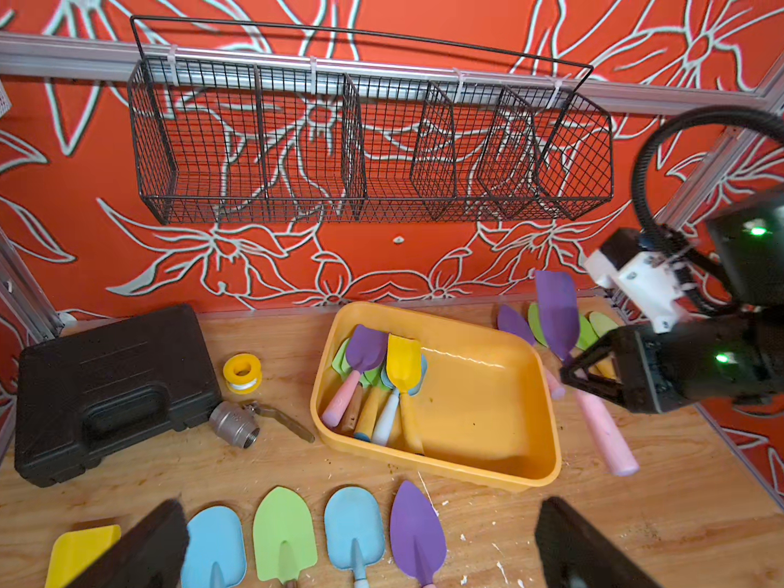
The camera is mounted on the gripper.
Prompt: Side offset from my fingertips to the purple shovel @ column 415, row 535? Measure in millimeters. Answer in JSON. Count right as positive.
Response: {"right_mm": 73}

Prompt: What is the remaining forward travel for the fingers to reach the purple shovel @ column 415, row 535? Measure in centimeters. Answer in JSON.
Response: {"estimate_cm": 23.1}

